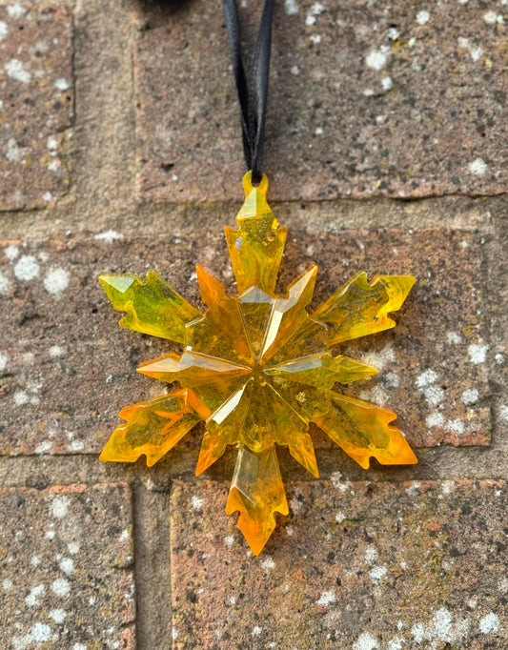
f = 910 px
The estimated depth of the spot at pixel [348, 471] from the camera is 0.273 m.
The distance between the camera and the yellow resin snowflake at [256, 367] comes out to 0.264 m.
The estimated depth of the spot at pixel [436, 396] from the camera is 0.274 m.
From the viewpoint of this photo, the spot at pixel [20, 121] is 0.291 m away.
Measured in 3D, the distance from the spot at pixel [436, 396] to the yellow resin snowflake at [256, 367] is 0.056 m.
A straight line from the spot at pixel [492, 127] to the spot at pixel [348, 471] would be 0.114 m long.
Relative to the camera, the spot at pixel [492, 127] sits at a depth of 0.281 m.
